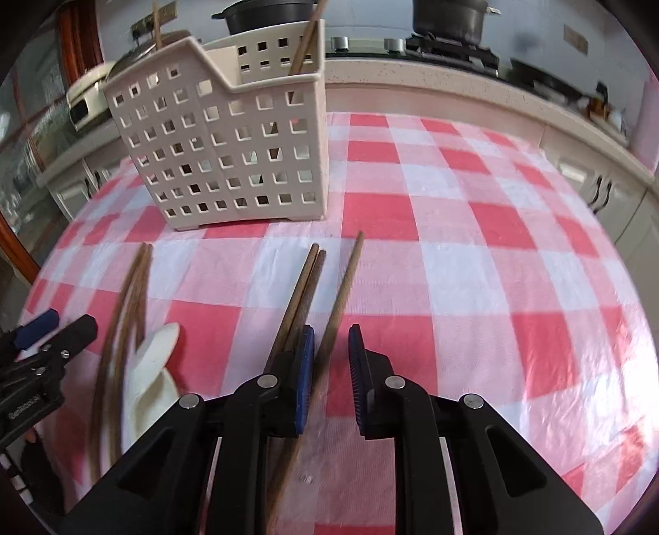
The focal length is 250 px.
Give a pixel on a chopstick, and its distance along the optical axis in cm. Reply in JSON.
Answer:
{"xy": [344, 288], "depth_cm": 15.1}

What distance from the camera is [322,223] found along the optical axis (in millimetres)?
188

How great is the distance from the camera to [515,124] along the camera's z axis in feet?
1.026

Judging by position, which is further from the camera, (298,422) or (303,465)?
(303,465)

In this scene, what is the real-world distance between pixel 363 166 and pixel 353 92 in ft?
0.648

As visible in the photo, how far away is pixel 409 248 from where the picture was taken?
0.169 meters

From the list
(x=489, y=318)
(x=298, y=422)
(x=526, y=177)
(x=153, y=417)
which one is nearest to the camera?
(x=298, y=422)

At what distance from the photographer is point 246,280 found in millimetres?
160

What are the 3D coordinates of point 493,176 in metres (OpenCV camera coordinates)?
(0.184, -0.109, 0.231)

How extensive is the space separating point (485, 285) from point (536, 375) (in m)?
0.070

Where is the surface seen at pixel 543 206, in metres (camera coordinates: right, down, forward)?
(0.232, -0.071, 0.199)

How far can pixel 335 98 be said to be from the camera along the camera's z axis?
0.339m

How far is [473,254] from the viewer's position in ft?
0.535

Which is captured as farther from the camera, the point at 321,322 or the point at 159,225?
the point at 159,225

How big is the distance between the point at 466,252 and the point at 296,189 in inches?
5.06

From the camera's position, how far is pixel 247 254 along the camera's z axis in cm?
17.3

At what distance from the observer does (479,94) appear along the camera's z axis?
0.281 m

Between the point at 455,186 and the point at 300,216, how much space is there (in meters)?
0.152
